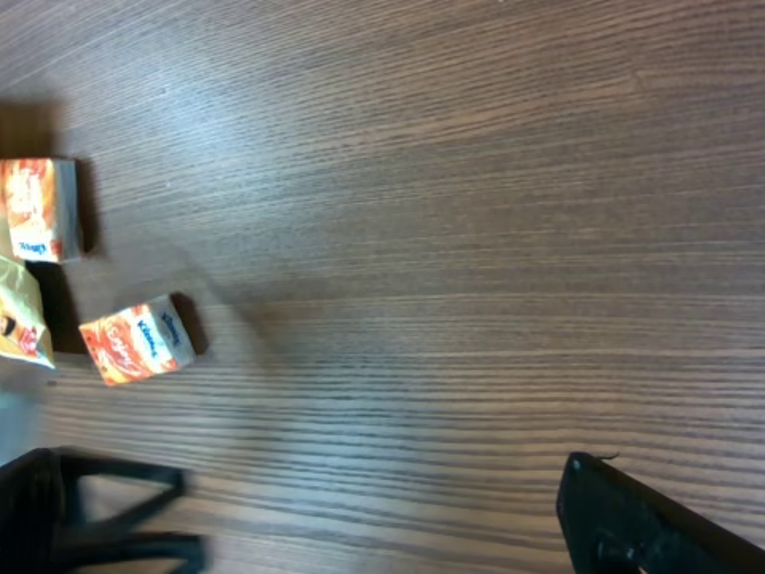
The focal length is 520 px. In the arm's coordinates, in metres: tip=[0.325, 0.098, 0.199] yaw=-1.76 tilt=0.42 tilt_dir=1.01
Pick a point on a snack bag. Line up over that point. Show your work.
Snack bag: at (136, 340)
Going straight down, the gripper lands at: (460, 252)
Offset right in the picture: about -0.208 m
Offset up in the picture: about -0.077 m
Picture right, in the arm's axes = (cos(yaw), sin(yaw)) = (cos(-1.76), sin(-1.76)) = (-0.188, -0.982)
Picture up, in the arm's axes = (-sin(yaw), cos(yaw)) = (0.982, -0.188)
Move = offset right * picture right + offset up * picture up = -0.208 * (-0.188, -0.982) + (-0.077) * (0.982, -0.188) = (-0.037, 0.219) m
Goal = tip + move = (0.325, 0.098) + (-0.037, 0.219) = (0.288, 0.317) m
Distance to move = sqrt((-0.037)^2 + 0.219^2) = 0.222 m
Lined up already (within 0.02 m)? 0.222 >= 0.02, so no
